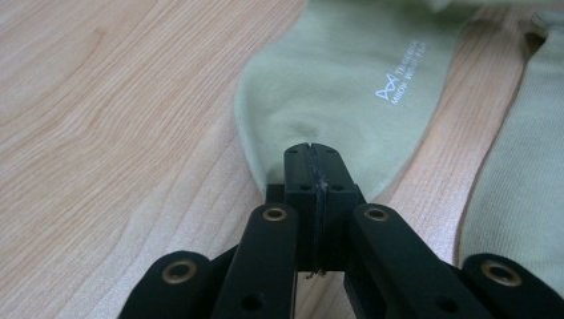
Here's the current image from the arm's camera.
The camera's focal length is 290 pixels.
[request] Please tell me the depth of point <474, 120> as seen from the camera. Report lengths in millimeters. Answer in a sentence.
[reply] In this image, the depth of point <474, 120> is roughly 123 millimeters.
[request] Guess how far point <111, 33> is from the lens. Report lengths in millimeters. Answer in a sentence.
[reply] Point <111, 33> has a depth from the camera of 160 millimeters.
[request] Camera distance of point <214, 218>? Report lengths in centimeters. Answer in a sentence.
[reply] In camera coordinates, point <214, 218> has a depth of 11.1 centimeters.
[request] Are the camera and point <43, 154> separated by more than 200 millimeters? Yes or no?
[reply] no
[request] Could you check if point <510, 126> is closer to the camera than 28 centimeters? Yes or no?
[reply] yes
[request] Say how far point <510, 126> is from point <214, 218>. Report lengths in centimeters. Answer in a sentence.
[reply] The vector from point <510, 126> to point <214, 218> has a length of 12.6 centimeters.
